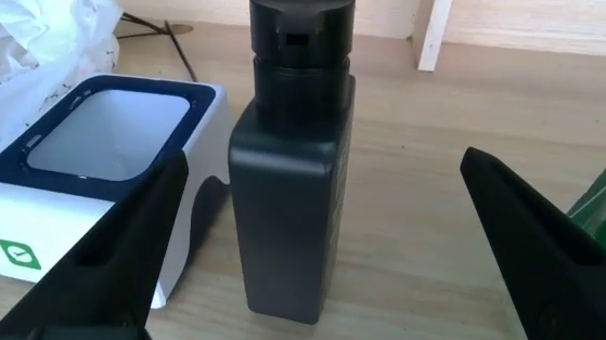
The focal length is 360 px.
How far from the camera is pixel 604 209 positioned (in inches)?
5.03

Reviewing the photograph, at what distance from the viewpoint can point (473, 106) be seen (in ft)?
1.118

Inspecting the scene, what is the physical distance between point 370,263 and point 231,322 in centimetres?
8.0

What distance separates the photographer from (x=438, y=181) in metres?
0.257

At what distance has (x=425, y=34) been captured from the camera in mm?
385

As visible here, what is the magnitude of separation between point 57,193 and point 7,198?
0.022 metres

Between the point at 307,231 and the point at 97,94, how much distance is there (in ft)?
0.546

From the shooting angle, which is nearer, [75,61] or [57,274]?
[57,274]

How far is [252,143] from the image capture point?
115mm

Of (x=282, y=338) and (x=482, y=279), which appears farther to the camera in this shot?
(x=482, y=279)

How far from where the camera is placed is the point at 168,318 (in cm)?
17.3

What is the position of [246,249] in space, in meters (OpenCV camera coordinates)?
(-0.022, 0.031, 0.140)

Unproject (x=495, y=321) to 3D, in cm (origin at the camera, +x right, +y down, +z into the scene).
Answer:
(9.5, 7.4, 17.6)

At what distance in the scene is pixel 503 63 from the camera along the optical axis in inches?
16.42

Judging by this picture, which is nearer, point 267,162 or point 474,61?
point 267,162

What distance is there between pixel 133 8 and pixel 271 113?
20.99 inches

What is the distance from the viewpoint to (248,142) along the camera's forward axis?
11.6 centimetres

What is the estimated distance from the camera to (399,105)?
0.341 m

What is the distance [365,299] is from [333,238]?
56mm

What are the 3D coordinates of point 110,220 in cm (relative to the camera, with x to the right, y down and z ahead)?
(-4.7, 1.2, 8.8)

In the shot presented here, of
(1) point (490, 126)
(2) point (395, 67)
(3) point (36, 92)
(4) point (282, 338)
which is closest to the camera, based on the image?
(4) point (282, 338)

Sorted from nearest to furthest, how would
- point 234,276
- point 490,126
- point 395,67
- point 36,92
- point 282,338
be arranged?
point 282,338 < point 234,276 < point 36,92 < point 490,126 < point 395,67

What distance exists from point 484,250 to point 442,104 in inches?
6.92
